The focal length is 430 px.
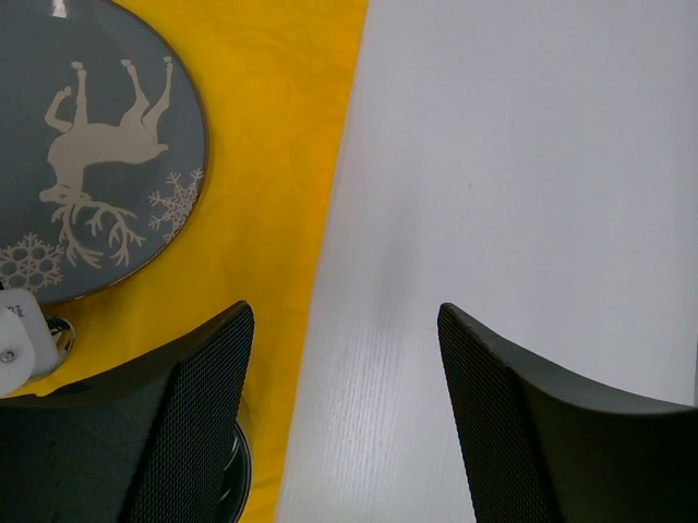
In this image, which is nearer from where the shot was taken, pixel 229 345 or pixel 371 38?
pixel 229 345

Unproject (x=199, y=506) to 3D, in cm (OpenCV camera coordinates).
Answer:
(-3.5, 5.7, 9.8)

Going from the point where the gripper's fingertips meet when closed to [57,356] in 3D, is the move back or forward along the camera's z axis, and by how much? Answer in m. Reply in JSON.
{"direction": "forward", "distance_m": 0.042}

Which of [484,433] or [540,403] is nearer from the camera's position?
[540,403]

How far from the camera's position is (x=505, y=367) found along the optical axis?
8.9 centimetres

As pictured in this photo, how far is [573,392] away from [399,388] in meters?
0.25

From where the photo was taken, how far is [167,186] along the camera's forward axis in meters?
0.29

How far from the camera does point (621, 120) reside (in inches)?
15.03

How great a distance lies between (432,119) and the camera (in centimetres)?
34.4

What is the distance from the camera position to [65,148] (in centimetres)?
28.3

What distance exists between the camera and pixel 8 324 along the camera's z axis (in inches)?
6.78

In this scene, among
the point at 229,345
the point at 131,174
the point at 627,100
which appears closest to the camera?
the point at 229,345

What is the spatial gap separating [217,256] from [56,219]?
0.10 m

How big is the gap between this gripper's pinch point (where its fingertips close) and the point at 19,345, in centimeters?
13.6

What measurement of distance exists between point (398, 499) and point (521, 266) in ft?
0.66

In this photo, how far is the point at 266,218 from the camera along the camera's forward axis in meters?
0.30

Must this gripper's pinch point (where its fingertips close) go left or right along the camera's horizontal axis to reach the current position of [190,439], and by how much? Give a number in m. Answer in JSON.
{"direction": "left", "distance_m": 0.032}

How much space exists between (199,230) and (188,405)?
0.726ft

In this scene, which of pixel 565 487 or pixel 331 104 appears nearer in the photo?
pixel 565 487

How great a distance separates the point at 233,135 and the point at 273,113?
0.108 ft

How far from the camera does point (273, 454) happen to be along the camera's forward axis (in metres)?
0.29

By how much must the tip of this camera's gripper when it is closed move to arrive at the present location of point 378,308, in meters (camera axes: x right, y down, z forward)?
(0.024, 0.018, 0.169)

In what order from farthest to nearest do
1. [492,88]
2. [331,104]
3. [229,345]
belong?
[492,88] > [331,104] > [229,345]

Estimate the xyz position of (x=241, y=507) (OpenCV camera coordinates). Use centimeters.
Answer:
(-5.4, 12.1, 20.9)

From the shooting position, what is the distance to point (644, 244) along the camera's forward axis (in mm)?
372

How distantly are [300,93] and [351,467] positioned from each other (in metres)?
0.28

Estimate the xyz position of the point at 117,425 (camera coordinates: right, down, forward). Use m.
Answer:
(-0.036, 0.025, 0.064)
